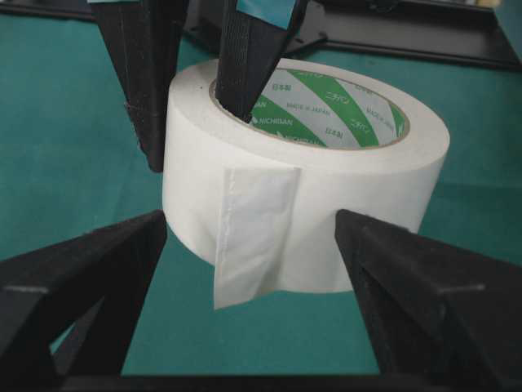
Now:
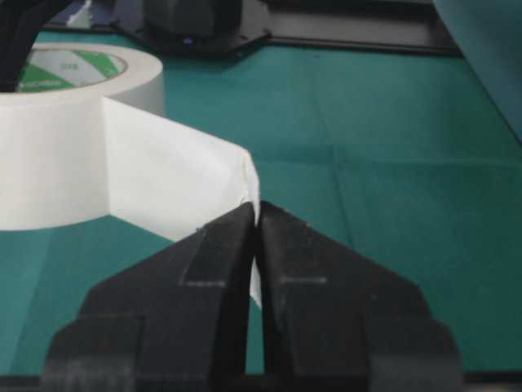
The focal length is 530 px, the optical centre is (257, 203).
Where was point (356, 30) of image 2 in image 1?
[412, 37]
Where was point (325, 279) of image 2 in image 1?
on the gripper
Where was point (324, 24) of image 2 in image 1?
[380, 29]
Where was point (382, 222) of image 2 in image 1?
hidden
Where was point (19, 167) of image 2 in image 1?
moved
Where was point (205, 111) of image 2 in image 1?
hidden
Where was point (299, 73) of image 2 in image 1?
hidden
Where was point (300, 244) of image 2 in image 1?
on the gripper
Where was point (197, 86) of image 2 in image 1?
hidden
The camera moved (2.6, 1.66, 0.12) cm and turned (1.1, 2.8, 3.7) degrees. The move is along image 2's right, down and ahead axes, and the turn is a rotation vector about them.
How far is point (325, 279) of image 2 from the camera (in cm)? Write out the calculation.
Same point in image 1: it moves with the camera, so can't triangulate
Depth by eye ≈ 9.2 cm
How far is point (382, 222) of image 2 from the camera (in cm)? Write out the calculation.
Same point in image 1: hidden, so can't triangulate
Depth by eye ≈ 46.4 cm
